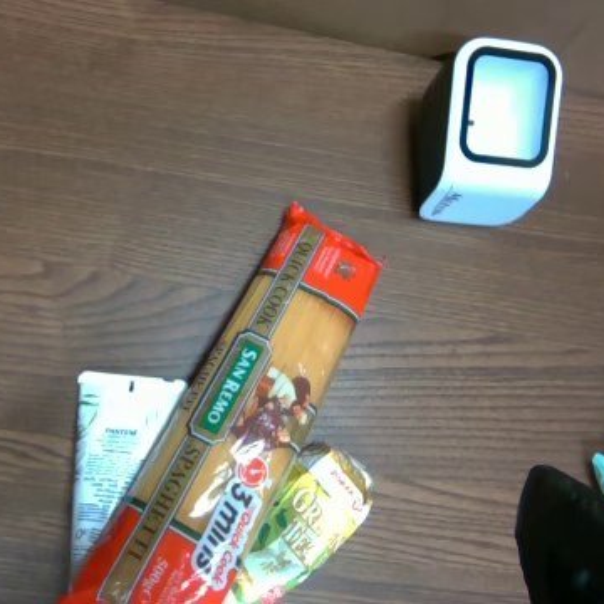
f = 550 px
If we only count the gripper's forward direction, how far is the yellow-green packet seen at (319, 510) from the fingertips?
About 178 mm along the axis.

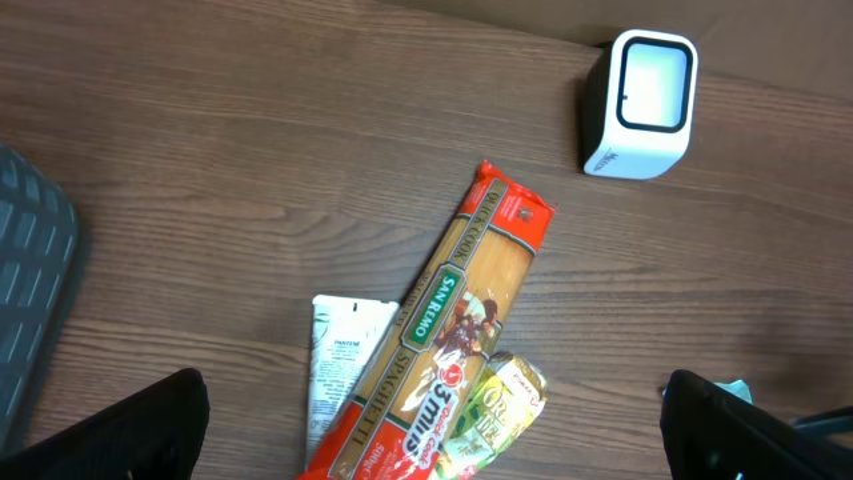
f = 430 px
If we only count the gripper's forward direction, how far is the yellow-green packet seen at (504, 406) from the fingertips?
About 178 mm along the axis.

